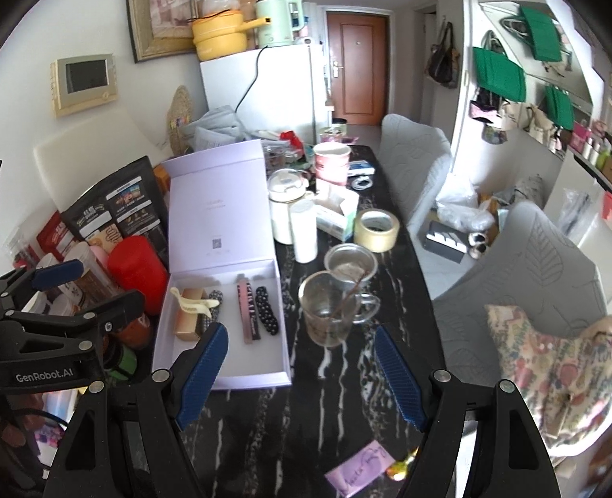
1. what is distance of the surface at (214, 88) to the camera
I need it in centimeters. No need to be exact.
Roughly 83 cm.
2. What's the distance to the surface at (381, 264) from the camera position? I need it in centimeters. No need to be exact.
Close to 51 cm.
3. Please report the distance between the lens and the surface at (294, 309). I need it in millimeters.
I'd estimate 446 mm.
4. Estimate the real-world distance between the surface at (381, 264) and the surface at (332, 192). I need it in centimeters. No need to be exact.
approx 19 cm
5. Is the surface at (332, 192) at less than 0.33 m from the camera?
no
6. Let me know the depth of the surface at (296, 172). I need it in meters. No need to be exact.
0.50 m or so.
